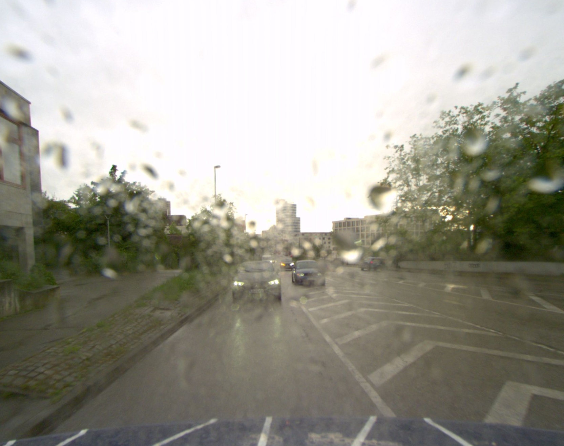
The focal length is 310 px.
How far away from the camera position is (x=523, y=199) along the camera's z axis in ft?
61.2

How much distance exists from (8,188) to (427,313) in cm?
1453

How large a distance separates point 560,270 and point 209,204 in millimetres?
57577

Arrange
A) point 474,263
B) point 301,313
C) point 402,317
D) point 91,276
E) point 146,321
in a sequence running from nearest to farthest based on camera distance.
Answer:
point 146,321 → point 402,317 → point 301,313 → point 91,276 → point 474,263

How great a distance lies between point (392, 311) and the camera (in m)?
9.00

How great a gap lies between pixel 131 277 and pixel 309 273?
434 inches

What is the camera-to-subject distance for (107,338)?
546 centimetres

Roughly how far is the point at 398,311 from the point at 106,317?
8.03m

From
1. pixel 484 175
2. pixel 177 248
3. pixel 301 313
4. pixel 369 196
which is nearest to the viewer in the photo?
pixel 301 313

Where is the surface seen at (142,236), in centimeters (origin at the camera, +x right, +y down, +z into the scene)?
(-1123, 114, 2428)

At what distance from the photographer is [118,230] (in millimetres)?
22799

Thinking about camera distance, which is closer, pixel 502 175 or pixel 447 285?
pixel 447 285

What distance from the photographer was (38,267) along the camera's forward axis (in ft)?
38.5

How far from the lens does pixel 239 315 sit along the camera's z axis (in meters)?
8.92

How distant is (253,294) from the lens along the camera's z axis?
1096 cm

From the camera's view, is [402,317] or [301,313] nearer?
[402,317]

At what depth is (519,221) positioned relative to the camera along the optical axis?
65.6 feet

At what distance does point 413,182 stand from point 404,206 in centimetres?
503

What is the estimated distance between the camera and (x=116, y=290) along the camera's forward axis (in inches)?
480

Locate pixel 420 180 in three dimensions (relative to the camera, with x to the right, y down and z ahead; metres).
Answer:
(15.39, -4.48, 36.25)

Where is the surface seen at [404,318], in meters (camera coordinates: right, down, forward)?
(3.16, 2.52, 7.88)

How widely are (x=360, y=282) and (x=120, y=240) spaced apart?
54.8 ft

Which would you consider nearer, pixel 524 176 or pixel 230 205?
pixel 524 176
